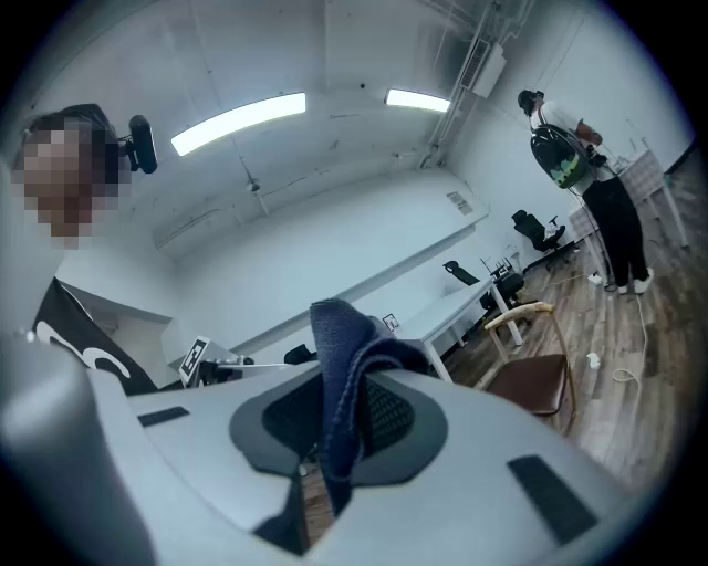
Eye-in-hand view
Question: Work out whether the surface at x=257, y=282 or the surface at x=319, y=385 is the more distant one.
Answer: the surface at x=257, y=282

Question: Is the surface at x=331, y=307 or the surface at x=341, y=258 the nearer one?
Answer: the surface at x=331, y=307

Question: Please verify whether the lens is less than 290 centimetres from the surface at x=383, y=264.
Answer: yes

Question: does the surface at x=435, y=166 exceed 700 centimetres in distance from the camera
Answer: no

